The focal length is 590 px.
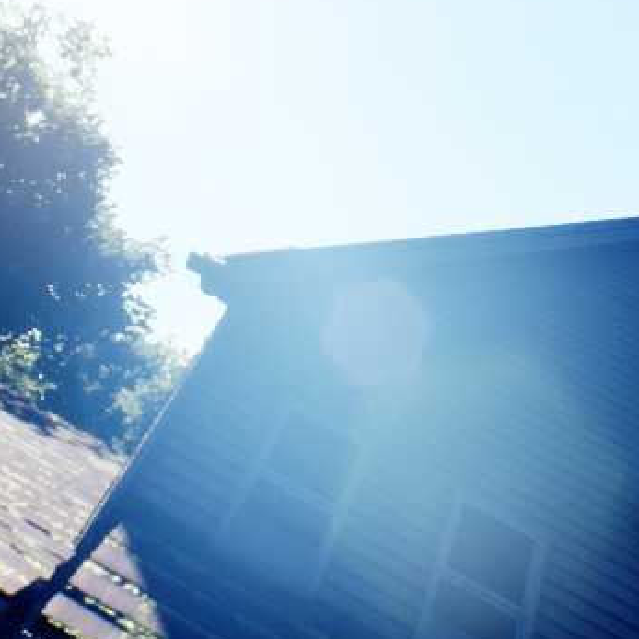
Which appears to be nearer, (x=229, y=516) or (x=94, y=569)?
(x=94, y=569)

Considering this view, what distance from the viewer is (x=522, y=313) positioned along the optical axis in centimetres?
772

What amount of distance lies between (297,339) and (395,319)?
49.8 inches

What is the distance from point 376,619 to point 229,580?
4.69ft

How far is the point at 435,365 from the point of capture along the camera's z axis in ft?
23.3

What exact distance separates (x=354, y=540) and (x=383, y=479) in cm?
66

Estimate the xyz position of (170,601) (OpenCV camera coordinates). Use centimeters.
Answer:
(-114, 210, 485)

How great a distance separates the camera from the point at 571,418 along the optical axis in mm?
7181

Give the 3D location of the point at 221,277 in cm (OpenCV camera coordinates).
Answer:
(-108, -51, 653)

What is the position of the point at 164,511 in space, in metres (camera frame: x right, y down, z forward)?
(-1.44, 1.73, 5.79)

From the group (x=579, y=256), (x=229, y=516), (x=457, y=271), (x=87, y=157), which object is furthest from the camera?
(x=87, y=157)

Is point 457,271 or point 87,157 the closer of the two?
point 457,271

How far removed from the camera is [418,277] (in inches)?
300

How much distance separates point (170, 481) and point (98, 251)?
3339cm

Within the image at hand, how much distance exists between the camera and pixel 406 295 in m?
7.46

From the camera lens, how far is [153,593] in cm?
483

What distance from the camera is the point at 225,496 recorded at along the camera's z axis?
5.96 m

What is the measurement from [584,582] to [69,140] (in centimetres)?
3608

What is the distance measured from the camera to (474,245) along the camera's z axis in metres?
7.53

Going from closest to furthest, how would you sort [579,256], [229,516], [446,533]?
[229,516] → [446,533] → [579,256]

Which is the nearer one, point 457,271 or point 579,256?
point 457,271

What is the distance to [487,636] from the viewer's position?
51.0 feet

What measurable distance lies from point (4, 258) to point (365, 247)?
38.3m
